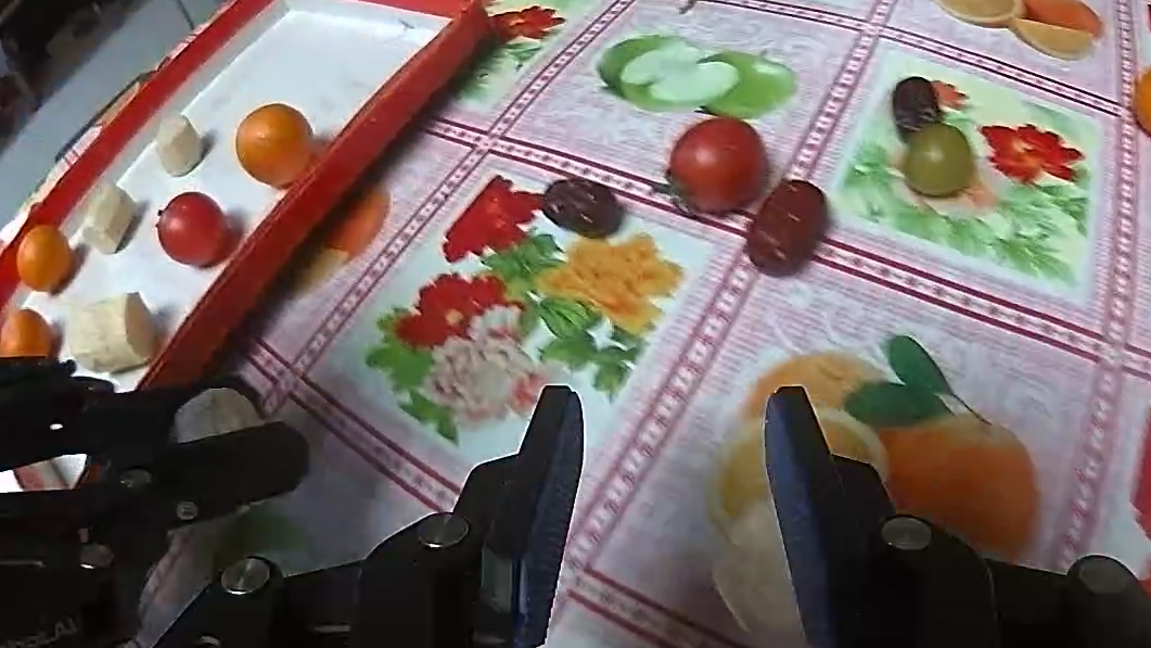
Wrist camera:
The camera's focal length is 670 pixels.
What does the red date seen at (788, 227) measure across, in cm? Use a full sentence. A gripper closing on the red date seen at (788, 227) needs an opening of about 2.0 centimetres.
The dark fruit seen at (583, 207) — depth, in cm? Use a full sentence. The camera sees the dark fruit seen at (583, 207) at a depth of 21.8 centimetres.
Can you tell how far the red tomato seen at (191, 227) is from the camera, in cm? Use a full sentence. The distance from the camera to the red tomato seen at (191, 227) is 22.5 centimetres.
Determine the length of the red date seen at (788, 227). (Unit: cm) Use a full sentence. At its longest, the red date seen at (788, 227) measures roughly 3.1 centimetres.
